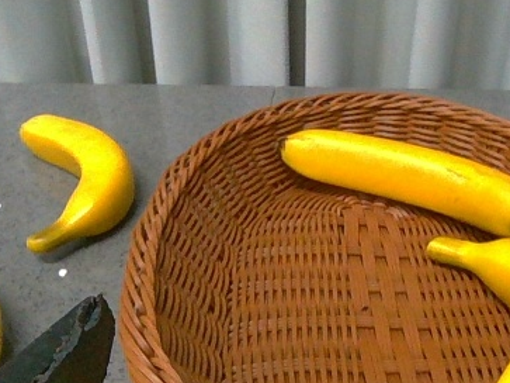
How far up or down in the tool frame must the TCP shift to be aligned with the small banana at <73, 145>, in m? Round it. Shift 0.12 m down.
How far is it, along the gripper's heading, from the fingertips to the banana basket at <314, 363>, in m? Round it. Approximately 0.12 m.
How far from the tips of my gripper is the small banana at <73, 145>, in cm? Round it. The small banana at <73, 145> is 38 cm away.
